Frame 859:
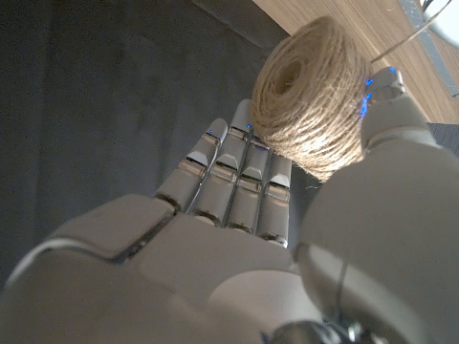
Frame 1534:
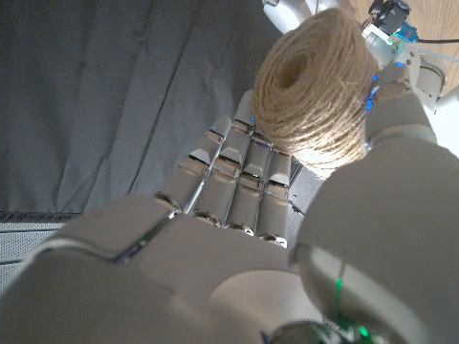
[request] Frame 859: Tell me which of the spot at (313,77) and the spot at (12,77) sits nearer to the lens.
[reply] the spot at (313,77)
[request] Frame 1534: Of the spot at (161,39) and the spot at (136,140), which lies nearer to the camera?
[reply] the spot at (161,39)
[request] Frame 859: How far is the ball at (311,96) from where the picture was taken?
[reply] 9.8 cm
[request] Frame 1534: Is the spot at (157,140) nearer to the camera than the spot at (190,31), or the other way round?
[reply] the spot at (190,31)
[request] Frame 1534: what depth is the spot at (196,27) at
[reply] 54.0 cm
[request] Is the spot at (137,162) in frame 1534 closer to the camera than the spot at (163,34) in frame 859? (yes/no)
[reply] no
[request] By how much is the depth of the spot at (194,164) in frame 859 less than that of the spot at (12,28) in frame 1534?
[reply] 29.8 cm
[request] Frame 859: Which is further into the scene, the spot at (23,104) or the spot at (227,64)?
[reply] the spot at (227,64)
